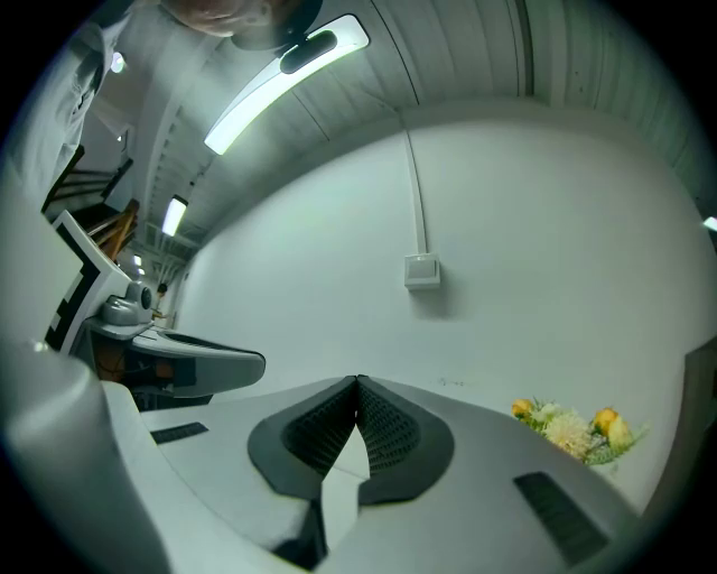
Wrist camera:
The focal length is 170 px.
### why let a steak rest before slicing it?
Resting helps it keep more of its juices when you cut it.

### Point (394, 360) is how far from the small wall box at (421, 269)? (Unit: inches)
9.2

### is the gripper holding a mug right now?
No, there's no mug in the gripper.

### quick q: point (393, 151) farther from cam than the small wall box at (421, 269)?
Yep.

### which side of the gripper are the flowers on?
to the right of it

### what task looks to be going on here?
Can't tell for sure, the gripper is just facing a white wall with a switch on it and isn't holding anything.

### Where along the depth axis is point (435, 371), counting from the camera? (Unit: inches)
13.7

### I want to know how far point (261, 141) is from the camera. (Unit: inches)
41.1

